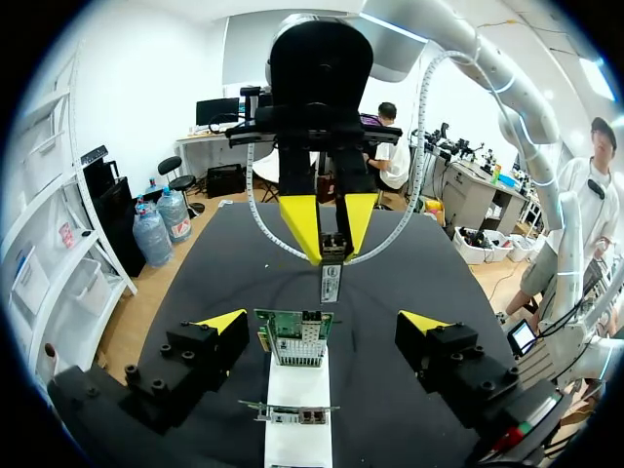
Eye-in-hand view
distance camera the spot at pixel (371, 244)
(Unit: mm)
479 mm
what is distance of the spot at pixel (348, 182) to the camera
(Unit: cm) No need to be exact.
15 cm
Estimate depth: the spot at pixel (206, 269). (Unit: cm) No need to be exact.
37 cm
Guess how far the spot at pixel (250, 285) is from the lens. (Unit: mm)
354 mm
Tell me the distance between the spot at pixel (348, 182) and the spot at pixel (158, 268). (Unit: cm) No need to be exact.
171 cm
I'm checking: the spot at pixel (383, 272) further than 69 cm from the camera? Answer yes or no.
no
